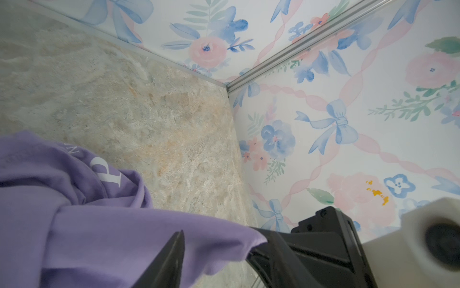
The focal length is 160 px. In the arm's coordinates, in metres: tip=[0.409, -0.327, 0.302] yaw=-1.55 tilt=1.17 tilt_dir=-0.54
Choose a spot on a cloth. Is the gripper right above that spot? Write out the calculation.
Cloth: at (77, 196)
Where the gripper would land: (85, 233)
Gap right in the image ≈ -0.037 m
Gap up in the image ≈ 0.041 m
Image right, in the arm's axes = (cos(yaw), sin(yaw)) = (cos(-1.55), sin(-1.55)) = (0.021, -1.000)
Image up, in the arm's axes = (-sin(yaw), cos(yaw)) = (1.000, 0.021)
Move = gap right * image right + gap up * image up = -0.037 * (0.021, -1.000) + 0.041 * (1.000, 0.021) = (0.040, 0.038) m
Target = tip + move = (0.409, -0.327) + (0.040, 0.038) = (0.449, -0.289) m
Length of the move = sqrt(0.040^2 + 0.038^2) = 0.055 m
Lined up (within 0.02 m)? 0.055 >= 0.02, so no
